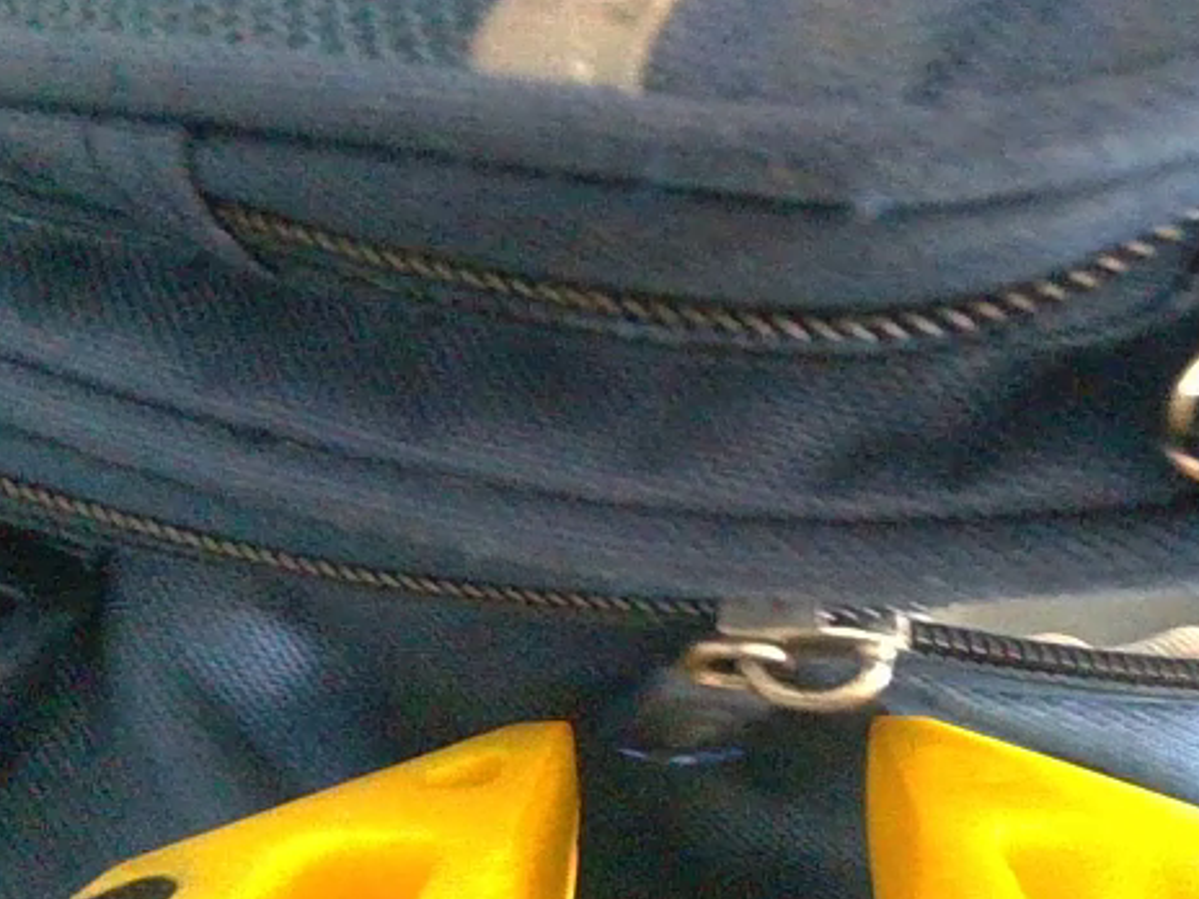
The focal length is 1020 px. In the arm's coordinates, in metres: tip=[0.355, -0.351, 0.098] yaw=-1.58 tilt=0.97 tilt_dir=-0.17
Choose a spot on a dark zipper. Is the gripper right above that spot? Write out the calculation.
Dark zipper: pixel (50, 510)
Spot straight below the gripper: (716, 778)
Error right in the image ≈ -0.059 m
Error up in the image ≈ 0.017 m
Image right, in the arm's axes = (cos(yaw), sin(yaw)) = (cos(-1.58), sin(-1.58)) = (-0.009, -1.000)
Image up, in the arm's axes = (-sin(yaw), cos(yaw)) = (1.000, -0.009)
Move = error right * image right + error up * image up = -0.059 * (-0.009, -1.000) + 0.017 * (1.000, -0.009) = (0.018, 0.059) m
Target = tip + move = (0.355, -0.351) + (0.018, 0.059) = (0.373, -0.292) m
Length of the move = sqrt(0.018^2 + 0.059^2) = 0.062 m
Lined up (within 0.02 m)? 0.062 >= 0.02, so no
